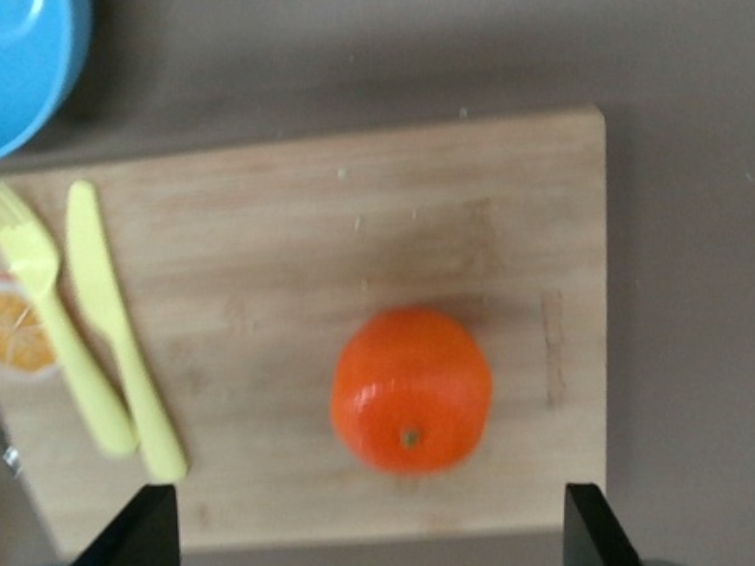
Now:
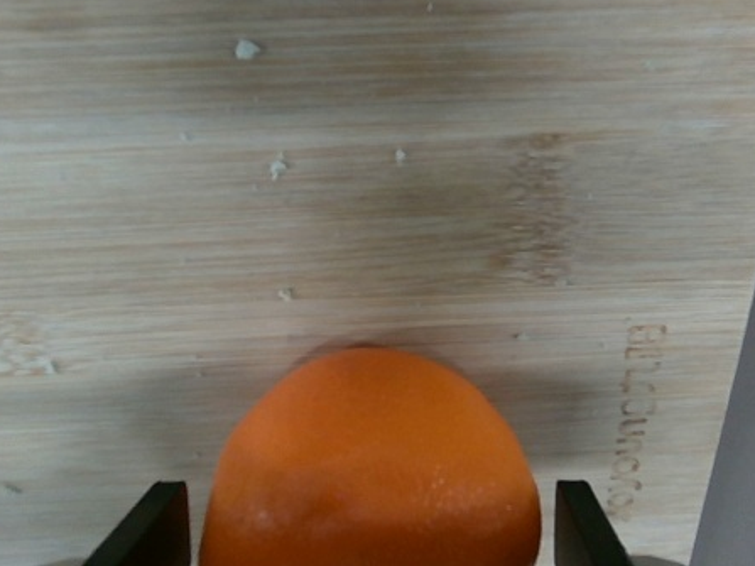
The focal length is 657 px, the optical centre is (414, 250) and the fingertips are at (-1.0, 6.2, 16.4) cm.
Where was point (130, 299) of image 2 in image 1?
[289, 289]
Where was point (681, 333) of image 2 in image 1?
[569, 294]
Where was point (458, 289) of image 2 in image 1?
[449, 276]
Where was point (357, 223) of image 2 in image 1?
[397, 247]
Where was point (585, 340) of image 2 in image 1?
[517, 299]
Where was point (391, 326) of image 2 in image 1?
[417, 296]
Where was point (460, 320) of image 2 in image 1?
[451, 291]
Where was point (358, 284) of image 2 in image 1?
[400, 275]
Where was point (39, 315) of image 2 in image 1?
[247, 298]
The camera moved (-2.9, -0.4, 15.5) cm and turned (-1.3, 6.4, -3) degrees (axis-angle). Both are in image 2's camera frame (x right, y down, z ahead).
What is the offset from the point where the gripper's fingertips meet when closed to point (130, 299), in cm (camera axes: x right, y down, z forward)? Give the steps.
Same point in image 1: (289, 289)
Lens distortion: small
With the camera's turn undone = (289, 289) rotated by (1.3, -6.4, 3) degrees = (210, 266)
Parallax in x = 210 - 130 = 80 px
Pixels from centre = 210 - 414 = -204 px
Depth = (focal length * move right - pixels from centre * move ahead) / parallax = (657 * (-2.9) - (-204) * 15.5) / 80 = (-1905.3 - (-3162)) / 80 = 1256.7 / 80 = 15.7 cm
Right of the camera = (x - centre x) * depth / focal length = (130 - 414) * 15.7 / 657 = -6.8 cm
Down from the camera = (y - centre y) * depth / focal length = (299 - 250) * 15.7 / 657 = 1.2 cm
From the fingertips = (right, down, depth) - fingertips = (-6.8, 1.2, 15.7) - (-1.0, 6.2, 16.4) = (-5.8, -5.0, -0.7) cm
Between the fingers? no
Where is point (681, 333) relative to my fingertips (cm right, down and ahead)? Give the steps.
Same point in image 1: (569, 294)
Lens distortion: small
With the camera's turn undone = (569, 294) rotated by (1.3, -6.4, 3) degrees = (491, 284)
Parallax in x = 491 - 681 = -190 px
Pixels from centre = 491 - 414 = 77 px
Depth = (focal length * move right - pixels from centre * move ahead) / parallax = (657 * (-2.9) - 77 * 15.5) / (-190) = (-1905.3 - 1193.5) / (-190) = -3098.8 / (-190) = 16.3 cm
Right of the camera = (x - centre x) * depth / focal length = (681 - 414) * 16.3 / 657 = 6.6 cm
Down from the camera = (y - centre y) * depth / focal length = (333 - 250) * 16.3 / 657 = 2.1 cm
From the fingertips = (right, down, depth) - fingertips = (6.6, 2.1, 16.3) - (-1.0, 6.2, 16.4) = (7.6, -4.1, -0.1) cm
Between the fingers? no
